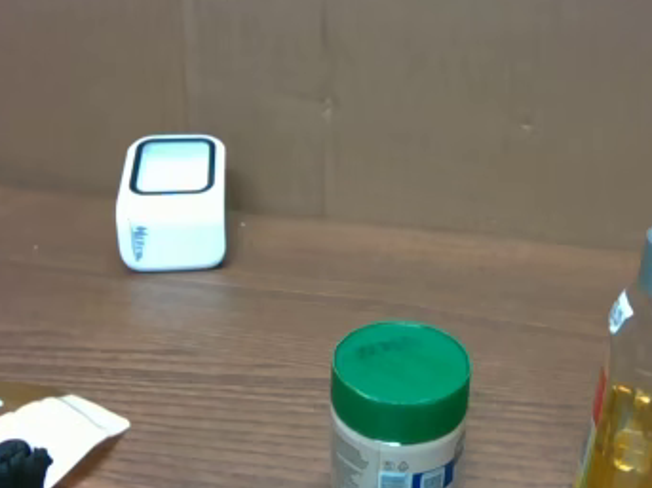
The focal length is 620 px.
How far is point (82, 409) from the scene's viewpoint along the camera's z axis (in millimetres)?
372

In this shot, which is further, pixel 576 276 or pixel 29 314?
pixel 576 276

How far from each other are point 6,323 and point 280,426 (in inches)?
9.47

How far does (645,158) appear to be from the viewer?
0.547 metres

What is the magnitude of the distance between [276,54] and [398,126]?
0.136m

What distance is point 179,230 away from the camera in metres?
0.534

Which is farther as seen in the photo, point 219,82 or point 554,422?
point 219,82

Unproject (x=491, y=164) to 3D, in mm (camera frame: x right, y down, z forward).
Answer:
(161, -77, 589)

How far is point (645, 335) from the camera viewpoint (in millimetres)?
235

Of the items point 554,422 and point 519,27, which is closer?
point 554,422

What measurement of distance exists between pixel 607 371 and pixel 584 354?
0.195 meters

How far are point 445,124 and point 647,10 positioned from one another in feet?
0.640

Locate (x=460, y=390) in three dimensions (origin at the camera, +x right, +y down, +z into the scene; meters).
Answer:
(0.061, 0.065, 0.271)

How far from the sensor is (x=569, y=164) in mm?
568

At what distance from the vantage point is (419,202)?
625 millimetres

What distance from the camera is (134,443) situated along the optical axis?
35.8cm

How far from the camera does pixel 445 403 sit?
26.6 cm

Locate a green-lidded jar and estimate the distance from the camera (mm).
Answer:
[403, 428], 265 mm
